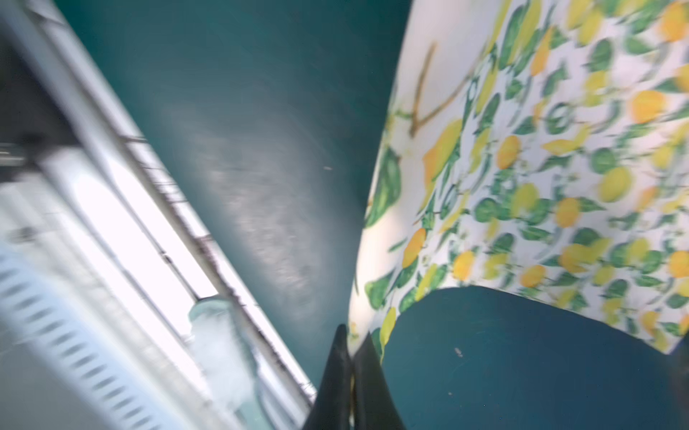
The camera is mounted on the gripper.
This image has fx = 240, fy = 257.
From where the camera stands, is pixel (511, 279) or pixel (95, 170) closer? Pixel (95, 170).
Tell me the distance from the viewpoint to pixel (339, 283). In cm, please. About 19.1 centimetres.
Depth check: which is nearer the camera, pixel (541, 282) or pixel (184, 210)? Pixel (184, 210).
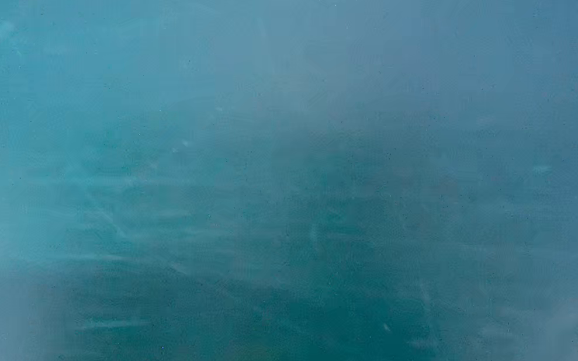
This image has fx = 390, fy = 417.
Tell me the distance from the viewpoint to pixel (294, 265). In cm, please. About 9.4 centimetres.
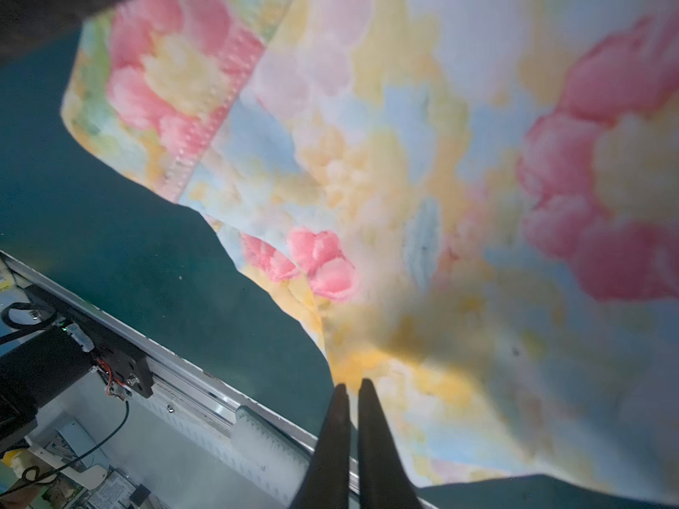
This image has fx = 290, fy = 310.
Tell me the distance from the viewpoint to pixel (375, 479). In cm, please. About 6.5 centimetres.
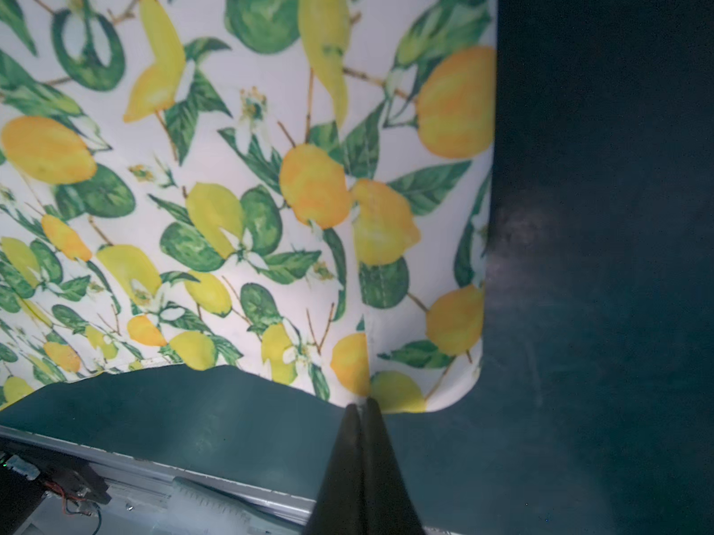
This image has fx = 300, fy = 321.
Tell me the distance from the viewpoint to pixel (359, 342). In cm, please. About 10.1 centimetres.
